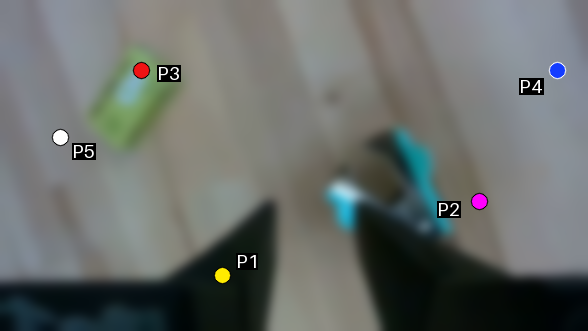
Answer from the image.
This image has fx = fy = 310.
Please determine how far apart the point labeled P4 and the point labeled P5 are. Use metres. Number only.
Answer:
0.260
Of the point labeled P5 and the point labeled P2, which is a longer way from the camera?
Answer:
point labeled P5
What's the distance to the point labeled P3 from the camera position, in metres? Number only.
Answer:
0.155
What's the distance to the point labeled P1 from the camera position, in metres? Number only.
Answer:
0.059
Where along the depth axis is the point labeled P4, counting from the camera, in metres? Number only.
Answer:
0.126
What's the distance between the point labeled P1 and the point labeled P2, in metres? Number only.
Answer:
0.125
